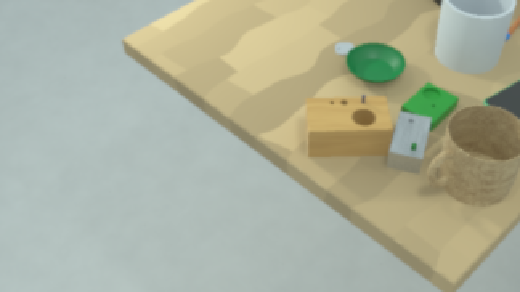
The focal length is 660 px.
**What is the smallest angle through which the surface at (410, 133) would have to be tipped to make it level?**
1°

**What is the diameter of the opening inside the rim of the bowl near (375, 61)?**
8 cm

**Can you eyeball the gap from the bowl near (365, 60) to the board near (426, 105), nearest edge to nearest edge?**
3 cm

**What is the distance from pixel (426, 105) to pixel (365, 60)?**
13 cm

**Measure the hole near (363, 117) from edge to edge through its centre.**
3 cm

